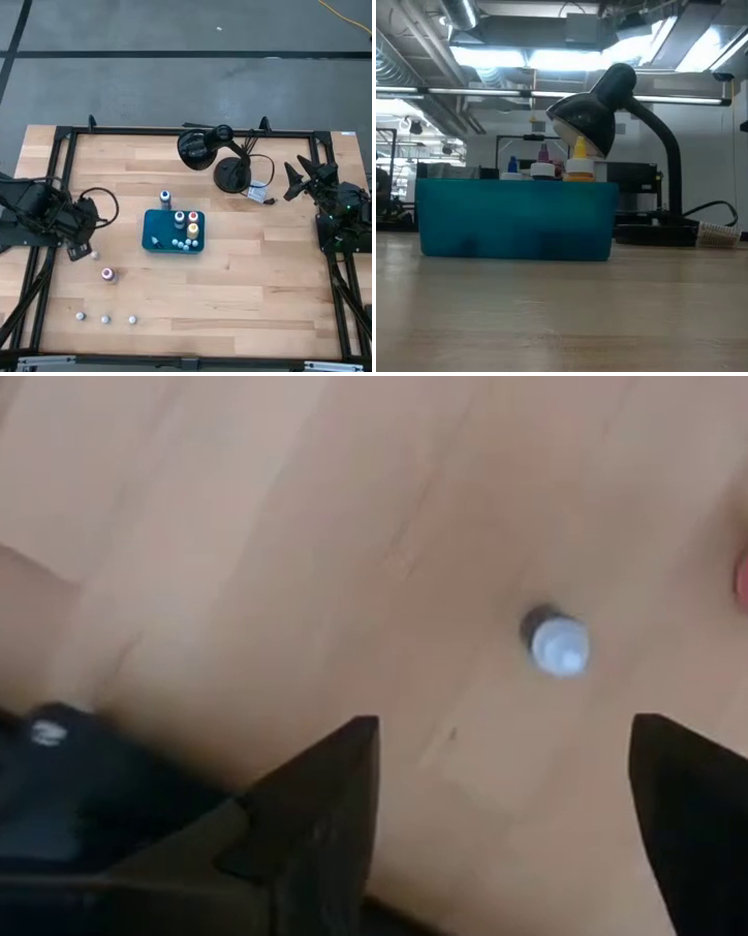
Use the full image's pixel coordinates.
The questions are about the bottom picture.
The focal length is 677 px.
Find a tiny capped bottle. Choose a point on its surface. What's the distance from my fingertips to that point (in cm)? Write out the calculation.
Where the fingertips would meet: at (486, 746), depth ≈ 11.0 cm
Tiny capped bottle: at (554, 639), depth ≈ 23.1 cm
Forward = object depth − fingertip depth = 23.1 − 11.0 = 12.1 cm
Right of the fingertips ≈ 3.5 cm
Down from the fingertips ≈ -1.5 cm
Straight-line distance = √(forward² + right² + down²) = √(12.1² + 3.5² + (-1.5)²) = 12.7 cm
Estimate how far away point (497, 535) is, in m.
0.25
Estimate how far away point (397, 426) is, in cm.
24.1
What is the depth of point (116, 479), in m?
0.24
